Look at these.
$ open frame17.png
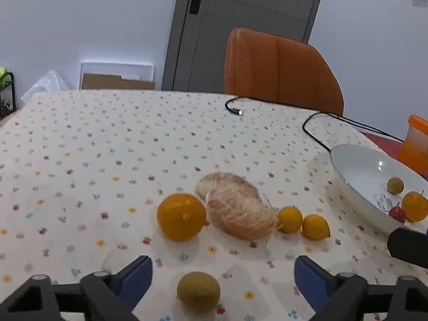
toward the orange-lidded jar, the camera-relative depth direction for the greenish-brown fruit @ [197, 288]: farther
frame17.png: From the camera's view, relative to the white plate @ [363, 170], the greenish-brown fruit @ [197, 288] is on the left.
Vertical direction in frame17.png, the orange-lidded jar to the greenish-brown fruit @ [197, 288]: down.
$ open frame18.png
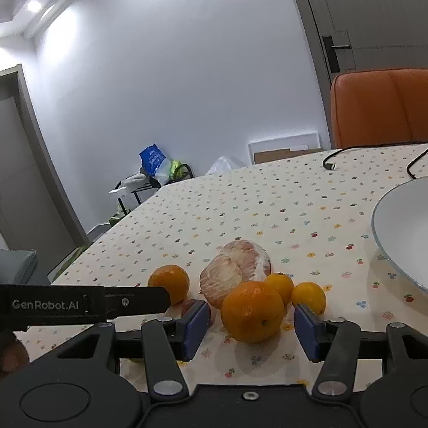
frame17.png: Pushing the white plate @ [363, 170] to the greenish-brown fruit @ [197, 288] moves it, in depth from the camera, closer
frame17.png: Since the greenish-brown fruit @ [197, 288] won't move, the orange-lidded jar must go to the left in the image to meet it.
